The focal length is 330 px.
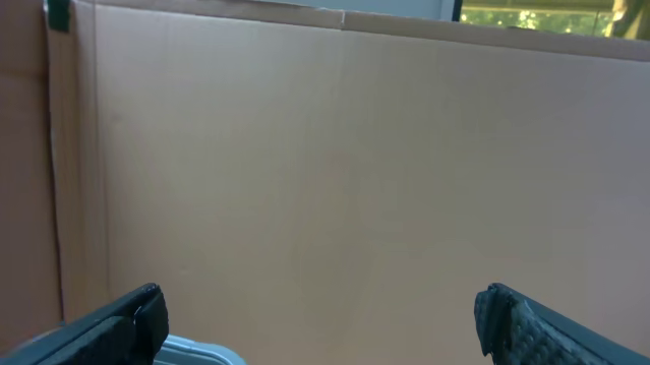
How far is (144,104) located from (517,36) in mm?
706

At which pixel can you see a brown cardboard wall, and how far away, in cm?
(326,154), 63.6 cm

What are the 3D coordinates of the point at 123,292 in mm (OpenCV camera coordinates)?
(-461, 251, 749)

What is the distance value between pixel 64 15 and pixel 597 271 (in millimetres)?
1116

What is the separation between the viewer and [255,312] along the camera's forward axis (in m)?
0.720

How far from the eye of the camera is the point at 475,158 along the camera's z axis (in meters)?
0.606

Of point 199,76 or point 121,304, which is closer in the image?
point 121,304

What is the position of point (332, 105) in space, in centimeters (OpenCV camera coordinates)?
(1.3, -14.4, 61.9)

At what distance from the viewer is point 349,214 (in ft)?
2.144

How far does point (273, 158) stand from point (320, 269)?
24.9 cm

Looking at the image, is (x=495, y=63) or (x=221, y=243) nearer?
(x=495, y=63)

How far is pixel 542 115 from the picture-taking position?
1.905 feet

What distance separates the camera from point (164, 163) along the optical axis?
0.679 m

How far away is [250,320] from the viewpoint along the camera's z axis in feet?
2.380

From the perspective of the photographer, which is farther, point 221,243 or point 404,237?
point 221,243

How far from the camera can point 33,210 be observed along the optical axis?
597 mm

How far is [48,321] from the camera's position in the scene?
64.2 centimetres

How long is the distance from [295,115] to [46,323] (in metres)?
0.632
